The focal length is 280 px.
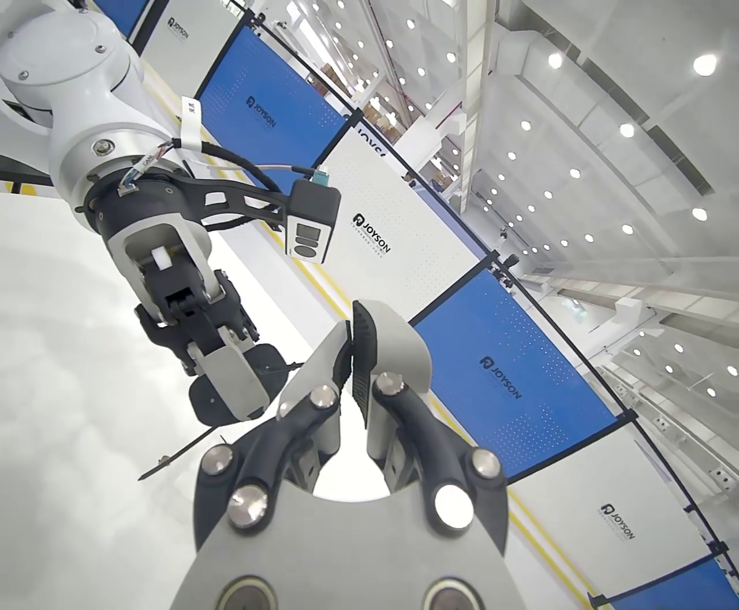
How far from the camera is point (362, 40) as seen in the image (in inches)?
174.34

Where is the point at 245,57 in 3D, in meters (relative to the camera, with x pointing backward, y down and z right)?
(-1.513, -1.284, -0.660)

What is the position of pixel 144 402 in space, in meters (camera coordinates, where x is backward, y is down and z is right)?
(-0.297, 0.123, -0.240)

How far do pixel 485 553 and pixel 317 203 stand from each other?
0.608 ft

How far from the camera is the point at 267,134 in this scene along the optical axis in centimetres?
160.8

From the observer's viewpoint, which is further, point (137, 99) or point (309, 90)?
point (309, 90)

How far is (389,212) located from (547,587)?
2.672 meters

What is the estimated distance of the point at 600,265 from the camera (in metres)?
4.539

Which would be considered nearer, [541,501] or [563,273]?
[541,501]

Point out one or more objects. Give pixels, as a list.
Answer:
- zip tie (179,452)

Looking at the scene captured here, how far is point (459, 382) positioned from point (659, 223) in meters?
3.536

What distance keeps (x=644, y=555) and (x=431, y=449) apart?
2222 mm

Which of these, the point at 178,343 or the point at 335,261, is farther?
the point at 335,261

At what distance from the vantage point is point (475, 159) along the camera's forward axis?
503.1cm

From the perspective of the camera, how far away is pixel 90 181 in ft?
0.497

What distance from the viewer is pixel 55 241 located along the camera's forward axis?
0.339 m

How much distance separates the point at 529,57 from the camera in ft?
9.544

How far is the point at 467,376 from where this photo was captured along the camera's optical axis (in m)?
1.456
